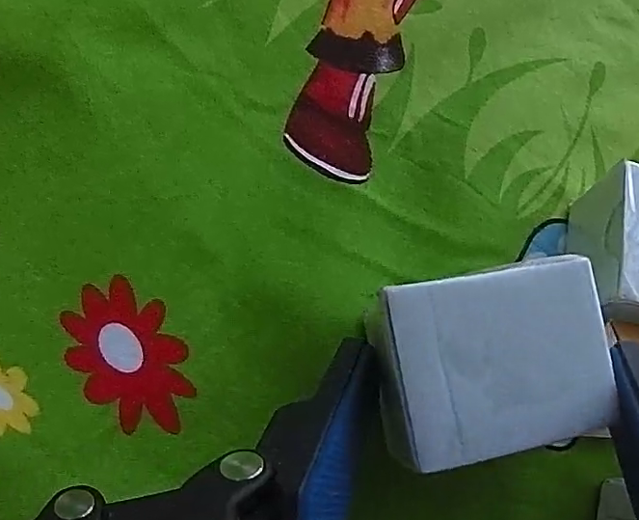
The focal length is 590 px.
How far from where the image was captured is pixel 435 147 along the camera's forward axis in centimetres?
16.7

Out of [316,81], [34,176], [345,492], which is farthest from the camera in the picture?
[316,81]

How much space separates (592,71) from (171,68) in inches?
5.59

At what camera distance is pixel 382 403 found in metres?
0.115

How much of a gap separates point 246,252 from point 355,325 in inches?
1.27

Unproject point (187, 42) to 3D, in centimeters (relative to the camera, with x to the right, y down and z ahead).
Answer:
(-3.6, -5.3, 14.3)

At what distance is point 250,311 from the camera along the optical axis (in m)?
0.145

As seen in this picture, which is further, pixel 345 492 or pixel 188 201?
pixel 188 201

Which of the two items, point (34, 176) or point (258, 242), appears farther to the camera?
point (258, 242)

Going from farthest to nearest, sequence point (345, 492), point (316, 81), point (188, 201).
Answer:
point (316, 81) → point (188, 201) → point (345, 492)

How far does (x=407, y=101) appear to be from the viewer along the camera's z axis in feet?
0.558

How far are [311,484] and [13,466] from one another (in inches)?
2.88

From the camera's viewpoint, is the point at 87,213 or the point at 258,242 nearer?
the point at 87,213

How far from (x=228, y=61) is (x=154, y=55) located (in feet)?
0.073

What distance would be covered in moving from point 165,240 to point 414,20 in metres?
0.106

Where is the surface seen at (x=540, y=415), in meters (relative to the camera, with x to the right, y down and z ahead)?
(0.037, 0.028, 0.095)

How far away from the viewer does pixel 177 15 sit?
0.141m

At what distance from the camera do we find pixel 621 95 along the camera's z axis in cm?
18.5

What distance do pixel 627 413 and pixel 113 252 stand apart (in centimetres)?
11.1

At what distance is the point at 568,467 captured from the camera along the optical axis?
0.143 m

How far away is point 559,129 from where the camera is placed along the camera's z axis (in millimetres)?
175

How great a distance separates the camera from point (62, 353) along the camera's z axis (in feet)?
0.399

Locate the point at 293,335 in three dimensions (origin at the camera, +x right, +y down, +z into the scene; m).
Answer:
(-0.007, 0.018, 0.145)
